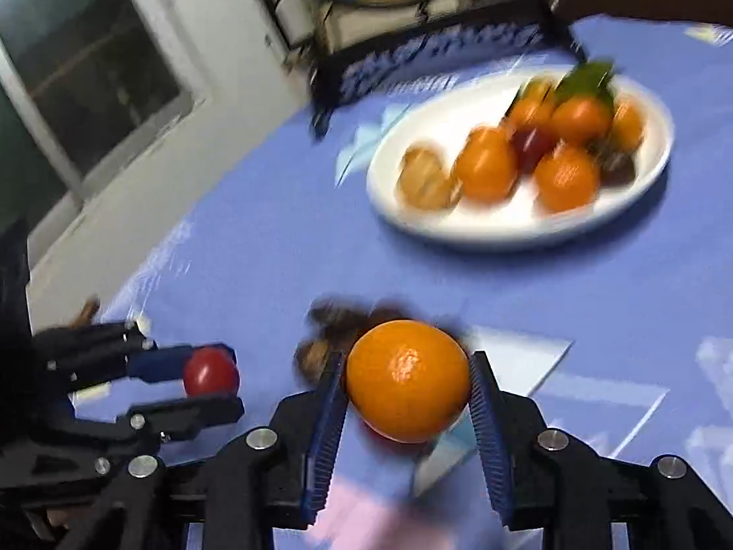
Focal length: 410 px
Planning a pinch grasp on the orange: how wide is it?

3.7cm

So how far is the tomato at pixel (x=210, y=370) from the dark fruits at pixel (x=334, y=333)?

8.4cm

